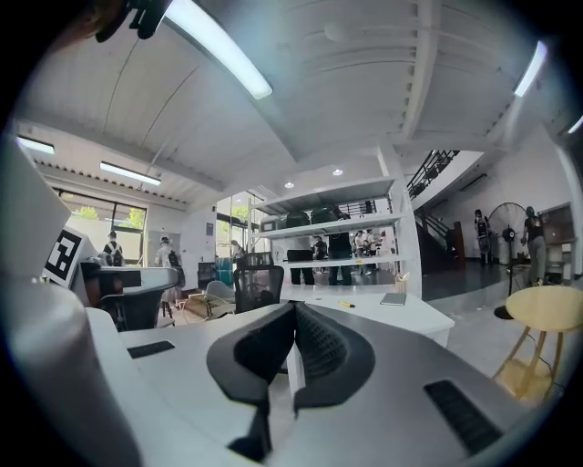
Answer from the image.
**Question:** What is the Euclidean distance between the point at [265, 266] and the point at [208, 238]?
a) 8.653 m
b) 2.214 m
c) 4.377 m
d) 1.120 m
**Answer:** c) 4.377 m

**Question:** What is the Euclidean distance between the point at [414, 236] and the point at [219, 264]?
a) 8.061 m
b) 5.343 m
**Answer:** b) 5.343 m

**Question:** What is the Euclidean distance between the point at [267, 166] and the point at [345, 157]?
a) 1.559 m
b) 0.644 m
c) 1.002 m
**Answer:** a) 1.559 m

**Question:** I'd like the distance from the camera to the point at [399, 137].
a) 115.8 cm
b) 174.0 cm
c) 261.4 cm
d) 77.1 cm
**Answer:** b) 174.0 cm

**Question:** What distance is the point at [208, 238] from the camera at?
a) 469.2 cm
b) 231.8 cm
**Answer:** a) 469.2 cm

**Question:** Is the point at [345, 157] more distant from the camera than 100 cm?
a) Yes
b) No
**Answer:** a) Yes

